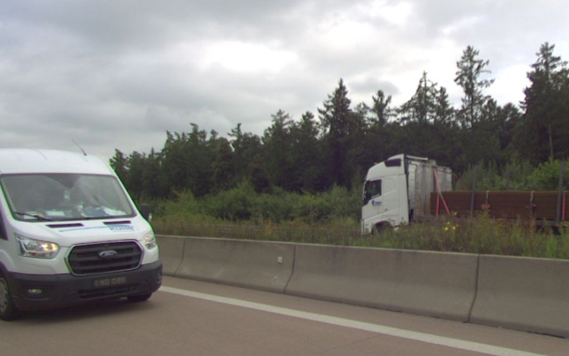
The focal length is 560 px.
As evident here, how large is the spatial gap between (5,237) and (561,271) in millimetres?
9356

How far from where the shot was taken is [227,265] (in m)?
10.7

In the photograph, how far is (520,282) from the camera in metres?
6.27

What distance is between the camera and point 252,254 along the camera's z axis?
401 inches

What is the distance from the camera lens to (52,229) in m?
11.6

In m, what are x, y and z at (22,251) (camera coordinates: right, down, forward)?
(-4.62, 1.30, 10.83)

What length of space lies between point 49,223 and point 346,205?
57.5 metres

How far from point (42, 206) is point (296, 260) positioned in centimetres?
586

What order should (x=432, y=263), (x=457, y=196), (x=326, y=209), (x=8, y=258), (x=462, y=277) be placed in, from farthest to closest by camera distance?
(x=326, y=209) → (x=457, y=196) → (x=8, y=258) → (x=432, y=263) → (x=462, y=277)

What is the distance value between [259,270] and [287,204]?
6386 cm

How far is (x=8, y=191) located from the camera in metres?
13.0

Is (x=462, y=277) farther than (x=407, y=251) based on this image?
No

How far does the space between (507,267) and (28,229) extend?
28.4ft

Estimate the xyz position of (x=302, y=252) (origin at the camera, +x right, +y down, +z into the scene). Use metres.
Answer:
(0.34, 1.19, 9.18)

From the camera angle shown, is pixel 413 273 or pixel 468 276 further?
pixel 413 273

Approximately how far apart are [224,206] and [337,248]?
72.2m

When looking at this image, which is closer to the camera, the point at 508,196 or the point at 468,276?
the point at 468,276

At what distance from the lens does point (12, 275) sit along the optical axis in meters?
10.7

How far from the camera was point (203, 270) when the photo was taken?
11.2 m

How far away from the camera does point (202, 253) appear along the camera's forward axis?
11.4 metres

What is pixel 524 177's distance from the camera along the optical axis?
58.1ft

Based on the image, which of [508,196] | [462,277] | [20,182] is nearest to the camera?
[462,277]

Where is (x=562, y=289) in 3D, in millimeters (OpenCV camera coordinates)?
(3111, 1212, 5854)
